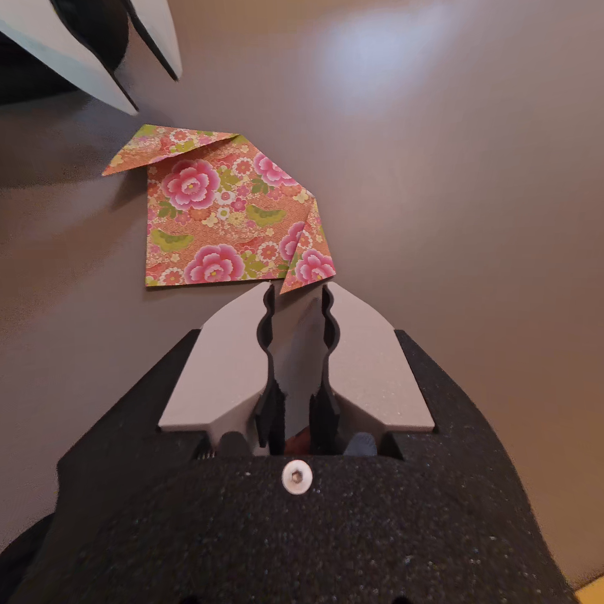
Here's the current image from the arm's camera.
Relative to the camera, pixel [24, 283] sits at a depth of 14.4cm.
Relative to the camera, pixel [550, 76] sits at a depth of 18.6cm.
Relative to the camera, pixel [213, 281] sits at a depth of 15.1cm.
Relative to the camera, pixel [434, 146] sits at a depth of 17.3cm.
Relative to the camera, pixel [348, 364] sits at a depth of 8.0cm.
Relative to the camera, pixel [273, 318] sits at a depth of 15.2cm.
